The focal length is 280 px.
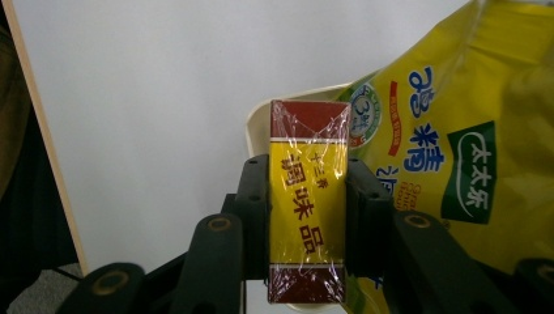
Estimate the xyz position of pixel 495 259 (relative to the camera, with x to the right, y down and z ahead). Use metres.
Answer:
(0.061, 0.028, 0.078)

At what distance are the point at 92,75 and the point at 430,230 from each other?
0.904ft

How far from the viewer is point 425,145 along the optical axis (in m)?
0.123

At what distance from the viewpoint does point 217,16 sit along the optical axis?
0.841 feet

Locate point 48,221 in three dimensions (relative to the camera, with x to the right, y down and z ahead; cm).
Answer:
(-25.8, 7.2, 31.9)

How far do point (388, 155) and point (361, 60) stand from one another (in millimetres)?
166

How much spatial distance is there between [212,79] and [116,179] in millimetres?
122

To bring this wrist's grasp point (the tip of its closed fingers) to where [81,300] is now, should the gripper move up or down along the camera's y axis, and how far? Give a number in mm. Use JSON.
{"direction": "down", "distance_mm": 18}

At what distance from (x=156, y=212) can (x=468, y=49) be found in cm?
24.7

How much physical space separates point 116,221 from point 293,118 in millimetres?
224

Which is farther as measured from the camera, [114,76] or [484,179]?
[114,76]

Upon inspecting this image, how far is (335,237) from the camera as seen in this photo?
8.8 cm

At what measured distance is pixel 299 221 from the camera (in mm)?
88

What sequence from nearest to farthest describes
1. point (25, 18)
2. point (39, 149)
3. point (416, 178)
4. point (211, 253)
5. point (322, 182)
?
point (211, 253)
point (322, 182)
point (416, 178)
point (25, 18)
point (39, 149)

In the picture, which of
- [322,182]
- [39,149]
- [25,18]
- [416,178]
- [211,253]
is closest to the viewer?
[211,253]

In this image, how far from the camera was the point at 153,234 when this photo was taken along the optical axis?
0.825 feet

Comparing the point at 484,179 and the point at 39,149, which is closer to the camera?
the point at 484,179

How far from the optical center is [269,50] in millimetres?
265

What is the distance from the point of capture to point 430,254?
59 millimetres

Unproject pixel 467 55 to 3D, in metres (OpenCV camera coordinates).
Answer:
(0.064, -0.034, 0.094)

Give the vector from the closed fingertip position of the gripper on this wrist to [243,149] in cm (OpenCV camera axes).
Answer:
(-3.9, -1.6, 15.0)

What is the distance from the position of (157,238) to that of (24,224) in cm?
18.7

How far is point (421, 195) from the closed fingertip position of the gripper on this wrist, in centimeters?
5.2

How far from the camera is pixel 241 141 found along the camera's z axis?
0.262 metres

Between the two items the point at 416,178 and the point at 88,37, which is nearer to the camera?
the point at 416,178

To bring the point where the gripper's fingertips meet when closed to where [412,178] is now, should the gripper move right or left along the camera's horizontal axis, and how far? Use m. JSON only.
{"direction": "right", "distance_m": 0.051}

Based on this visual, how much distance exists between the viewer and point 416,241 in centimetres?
6.3
